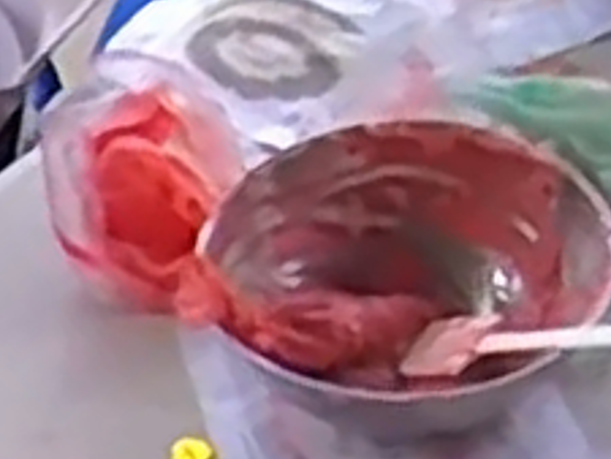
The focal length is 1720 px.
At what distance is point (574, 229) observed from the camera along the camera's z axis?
3.483 feet

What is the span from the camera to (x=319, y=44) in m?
1.409

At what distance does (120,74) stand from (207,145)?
8.5cm

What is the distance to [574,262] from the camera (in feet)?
3.457

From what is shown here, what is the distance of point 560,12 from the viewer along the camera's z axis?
1443 millimetres

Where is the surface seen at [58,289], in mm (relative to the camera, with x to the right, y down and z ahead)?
(-162, 40, 1148)

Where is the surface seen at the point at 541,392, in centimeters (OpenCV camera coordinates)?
(14.7, 10.1, 105.9)

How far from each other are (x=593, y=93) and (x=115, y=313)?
36.6 centimetres

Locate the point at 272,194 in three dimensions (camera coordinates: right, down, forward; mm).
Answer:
(-20, -22, 1076)

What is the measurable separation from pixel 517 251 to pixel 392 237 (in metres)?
0.085

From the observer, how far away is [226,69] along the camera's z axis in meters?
1.369

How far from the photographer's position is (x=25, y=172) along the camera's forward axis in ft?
3.729

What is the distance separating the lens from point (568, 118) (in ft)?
3.971

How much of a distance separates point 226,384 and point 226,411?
2.0 cm

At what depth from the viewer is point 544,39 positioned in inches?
56.69

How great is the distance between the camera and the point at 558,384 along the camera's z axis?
1054 mm
